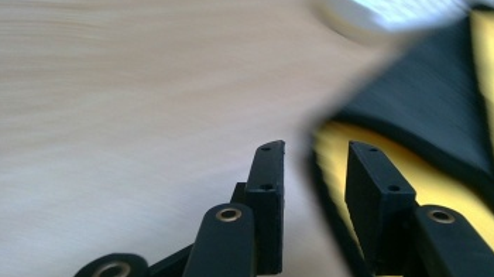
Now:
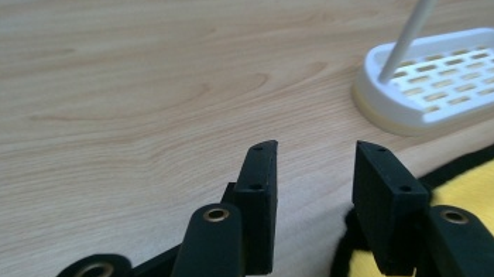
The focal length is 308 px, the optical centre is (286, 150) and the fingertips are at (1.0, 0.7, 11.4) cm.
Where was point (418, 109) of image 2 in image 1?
[370, 7]
